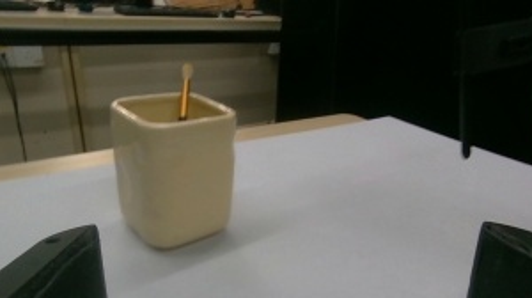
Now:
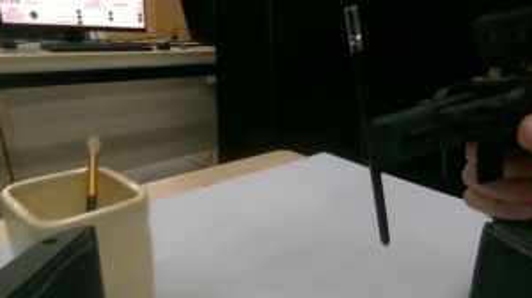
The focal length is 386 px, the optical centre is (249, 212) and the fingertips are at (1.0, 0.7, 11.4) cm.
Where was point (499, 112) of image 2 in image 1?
out of view
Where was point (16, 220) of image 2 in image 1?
[125, 123]
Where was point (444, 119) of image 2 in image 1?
out of view
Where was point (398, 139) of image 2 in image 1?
[495, 43]
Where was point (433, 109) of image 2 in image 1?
out of view
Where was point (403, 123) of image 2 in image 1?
[501, 30]
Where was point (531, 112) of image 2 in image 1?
out of view
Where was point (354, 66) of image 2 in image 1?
out of view
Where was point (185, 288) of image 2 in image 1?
[257, 213]
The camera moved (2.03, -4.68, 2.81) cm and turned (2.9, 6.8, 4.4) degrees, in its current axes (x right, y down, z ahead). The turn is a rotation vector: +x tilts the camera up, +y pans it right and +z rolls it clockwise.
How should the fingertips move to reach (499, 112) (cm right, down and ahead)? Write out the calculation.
Match in image 1: out of view, so can't triangulate
Depth ~ 19.7 cm
Right of the camera ~ 12.9 cm
Down from the camera ~ -5.2 cm
From the fingertips = (right, down, depth) - fingertips = (12.9, -5.2, 19.7) - (1.0, 0.7, 11.4) = (11.9, -5.9, 8.3) cm
Between the fingers? no
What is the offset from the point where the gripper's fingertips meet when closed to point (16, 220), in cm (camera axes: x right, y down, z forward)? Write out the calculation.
Match in image 1: (125, 123)
Lens distortion: small
Without the rotation = (125, 123) rotated by (-2.9, -6.8, -4.4) degrees = (68, 152)
Disparity in y = 152 - 220 = -68 px
Pixels from centre = 152 - 212 = -60 px
Depth = (focal length * move down - pixels from centre * move ahead) / disparity = (386 * (-4.68) - (-60) * 2.81) / (-68) = (-1806.48 - (-168.6)) / (-68) = -1637.88 / (-68) = 24.1 cm
Right of the camera = (x - centre x) * depth / focal length = (16 - 249) * 24.1 / 386 = -14.5 cm
Down from the camera = (y - centre y) * depth / focal length = (220 - 212) * 24.1 / 386 = 0.5 cm
From the fingertips = (right, down, depth) - fingertips = (-14.5, 0.5, 24.1) - (1.0, 0.7, 11.4) = (-15.5, -0.2, 12.7) cm
Between the fingers? no
